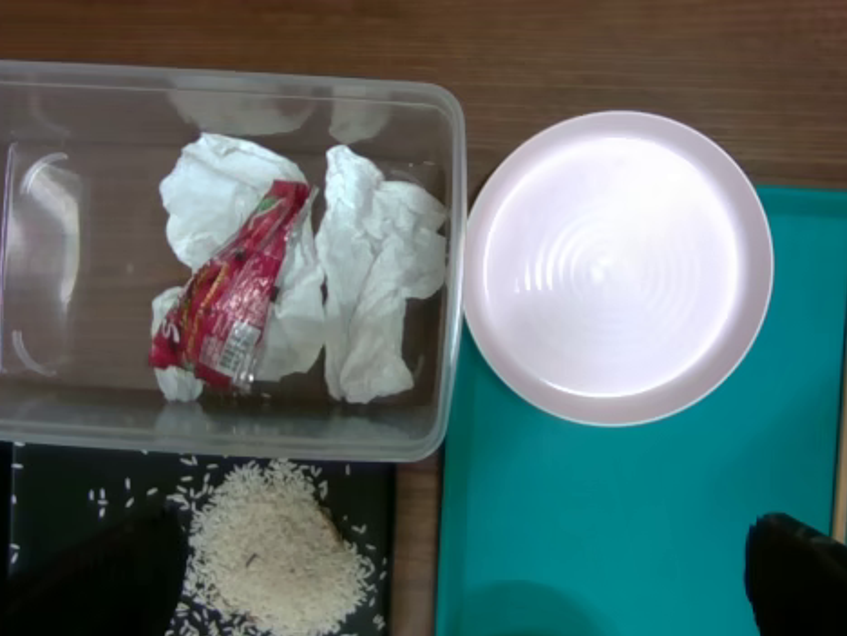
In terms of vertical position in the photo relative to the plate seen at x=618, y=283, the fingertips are further down.
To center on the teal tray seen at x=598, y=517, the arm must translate right.
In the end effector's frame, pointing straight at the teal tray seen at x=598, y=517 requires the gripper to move down.
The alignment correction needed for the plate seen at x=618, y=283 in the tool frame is 9.4 centimetres to the right and 6.6 centimetres down.
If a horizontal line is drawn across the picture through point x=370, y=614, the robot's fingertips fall above it.
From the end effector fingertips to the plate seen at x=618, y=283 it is 29.9 centimetres.
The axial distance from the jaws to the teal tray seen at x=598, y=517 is 21.7 centimetres.
